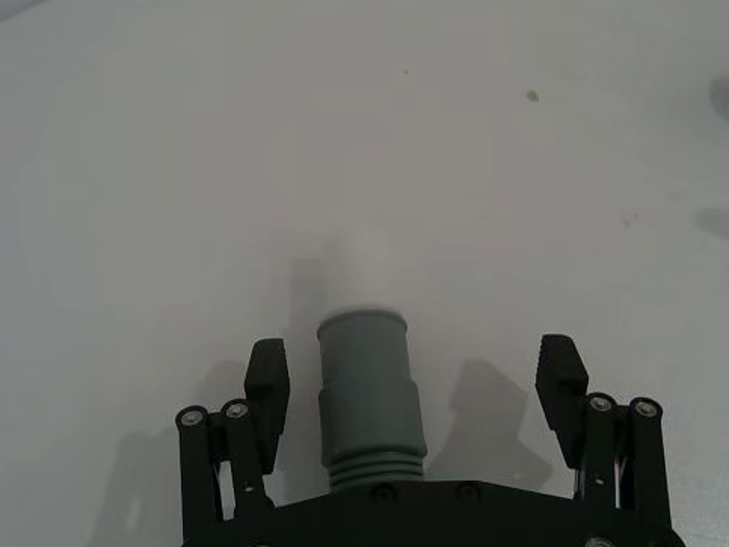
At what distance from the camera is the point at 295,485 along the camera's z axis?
0.184 m

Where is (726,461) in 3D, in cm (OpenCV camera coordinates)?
(10.8, 5.6, 16.9)

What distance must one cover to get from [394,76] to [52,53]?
15.5 centimetres

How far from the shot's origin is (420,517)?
0.331 feet

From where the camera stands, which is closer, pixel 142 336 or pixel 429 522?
pixel 429 522

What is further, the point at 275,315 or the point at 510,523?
the point at 275,315

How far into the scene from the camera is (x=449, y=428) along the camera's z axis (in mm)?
183

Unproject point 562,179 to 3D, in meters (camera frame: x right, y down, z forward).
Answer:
(0.074, -0.035, 0.219)

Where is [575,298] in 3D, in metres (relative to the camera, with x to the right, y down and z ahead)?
(0.070, 0.008, 0.194)

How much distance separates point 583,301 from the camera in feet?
0.634

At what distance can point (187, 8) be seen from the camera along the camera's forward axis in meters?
0.283

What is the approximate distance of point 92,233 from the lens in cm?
22.3

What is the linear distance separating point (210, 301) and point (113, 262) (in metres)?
0.039

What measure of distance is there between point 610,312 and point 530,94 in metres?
0.099

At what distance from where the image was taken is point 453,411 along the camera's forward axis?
18.5 cm

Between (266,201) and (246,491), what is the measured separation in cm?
12.7

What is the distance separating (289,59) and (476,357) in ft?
0.508

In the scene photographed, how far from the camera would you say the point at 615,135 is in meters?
0.232

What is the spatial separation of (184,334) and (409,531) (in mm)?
133

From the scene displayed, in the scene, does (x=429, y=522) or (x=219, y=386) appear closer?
(x=429, y=522)

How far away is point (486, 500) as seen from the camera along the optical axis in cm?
10.5
